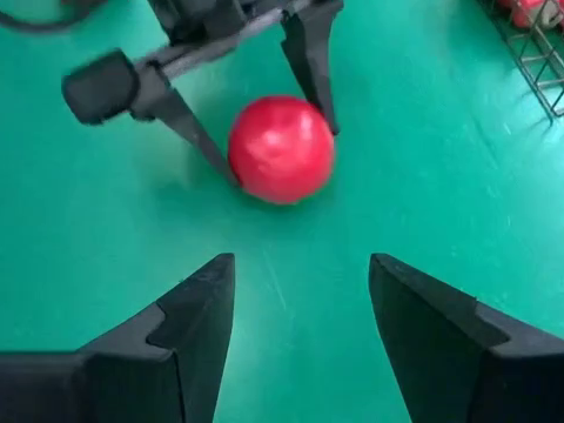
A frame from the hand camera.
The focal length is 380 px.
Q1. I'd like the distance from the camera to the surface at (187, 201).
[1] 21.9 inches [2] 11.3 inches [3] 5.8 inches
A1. 2

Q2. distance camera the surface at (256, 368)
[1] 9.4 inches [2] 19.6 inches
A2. 1

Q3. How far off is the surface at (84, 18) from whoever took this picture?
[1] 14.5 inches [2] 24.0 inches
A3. 1

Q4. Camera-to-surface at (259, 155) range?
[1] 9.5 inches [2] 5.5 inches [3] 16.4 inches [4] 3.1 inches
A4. 1

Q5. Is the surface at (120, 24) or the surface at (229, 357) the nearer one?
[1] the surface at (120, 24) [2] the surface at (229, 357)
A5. 2

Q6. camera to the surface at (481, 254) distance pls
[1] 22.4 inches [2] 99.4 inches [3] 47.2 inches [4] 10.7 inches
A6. 4

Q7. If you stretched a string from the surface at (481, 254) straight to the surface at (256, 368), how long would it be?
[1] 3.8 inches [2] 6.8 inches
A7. 2

